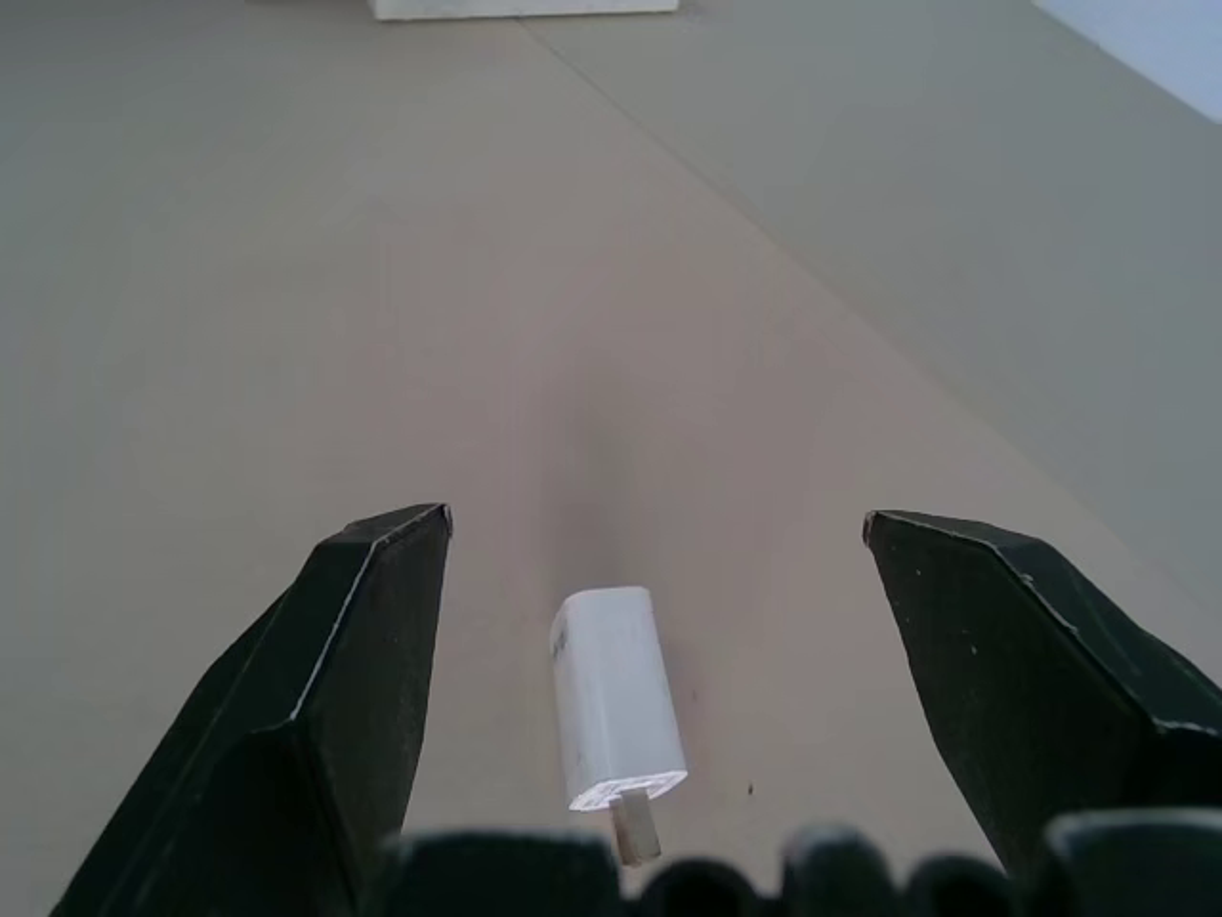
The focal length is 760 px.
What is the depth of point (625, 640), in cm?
18.6
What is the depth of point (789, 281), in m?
0.322
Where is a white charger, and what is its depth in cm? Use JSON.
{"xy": [615, 723], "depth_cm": 17.6}
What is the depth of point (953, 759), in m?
0.081
